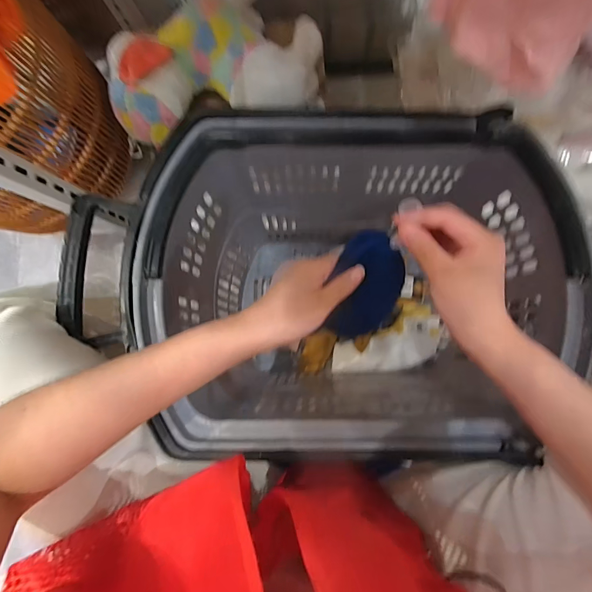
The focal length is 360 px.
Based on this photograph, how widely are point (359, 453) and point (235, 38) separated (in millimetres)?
501

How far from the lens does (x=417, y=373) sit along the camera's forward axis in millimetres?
665

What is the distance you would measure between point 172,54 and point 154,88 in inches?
1.93

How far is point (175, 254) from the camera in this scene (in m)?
0.423

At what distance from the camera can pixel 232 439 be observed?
0.364 meters

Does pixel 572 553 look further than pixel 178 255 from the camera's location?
No

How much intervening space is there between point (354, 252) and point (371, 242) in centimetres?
1.6

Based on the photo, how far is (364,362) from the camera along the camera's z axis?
640mm

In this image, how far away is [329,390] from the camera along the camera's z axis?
650mm

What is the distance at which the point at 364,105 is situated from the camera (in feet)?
2.211

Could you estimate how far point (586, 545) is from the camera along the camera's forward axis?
0.931ft

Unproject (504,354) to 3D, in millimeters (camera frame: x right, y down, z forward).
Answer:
(154, 43, 261)

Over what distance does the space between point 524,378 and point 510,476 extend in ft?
0.467

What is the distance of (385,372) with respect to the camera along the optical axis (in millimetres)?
678

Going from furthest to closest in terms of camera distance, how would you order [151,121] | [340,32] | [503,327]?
1. [340,32]
2. [151,121]
3. [503,327]

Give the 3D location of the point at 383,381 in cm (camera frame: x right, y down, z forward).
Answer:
(16.2, 15.8, 66.0)

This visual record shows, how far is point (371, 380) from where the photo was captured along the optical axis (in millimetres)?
669

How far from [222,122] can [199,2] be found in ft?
0.538

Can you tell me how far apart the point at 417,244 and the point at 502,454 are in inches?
9.37

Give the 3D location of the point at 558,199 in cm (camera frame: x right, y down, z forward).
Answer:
(28.7, -10.5, 37.8)

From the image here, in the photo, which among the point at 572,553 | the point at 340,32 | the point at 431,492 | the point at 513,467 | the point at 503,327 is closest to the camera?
the point at 503,327

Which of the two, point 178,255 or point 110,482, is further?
point 178,255

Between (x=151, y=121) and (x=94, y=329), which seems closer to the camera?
(x=94, y=329)
